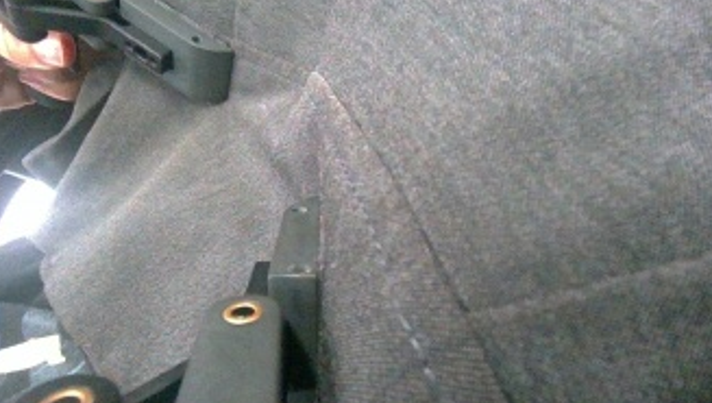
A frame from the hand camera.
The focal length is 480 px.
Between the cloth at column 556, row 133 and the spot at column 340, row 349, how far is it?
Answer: 5.1 centimetres
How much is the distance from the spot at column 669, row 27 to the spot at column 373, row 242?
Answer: 5.9 centimetres
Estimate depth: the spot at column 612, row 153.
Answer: 7.3 centimetres
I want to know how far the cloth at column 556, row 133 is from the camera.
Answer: 7.8 centimetres
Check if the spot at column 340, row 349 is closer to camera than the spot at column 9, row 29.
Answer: yes
